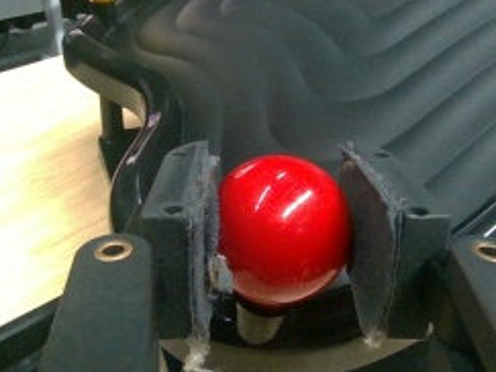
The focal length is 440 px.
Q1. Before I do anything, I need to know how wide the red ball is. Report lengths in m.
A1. 0.027 m

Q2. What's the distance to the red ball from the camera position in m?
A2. 0.089 m

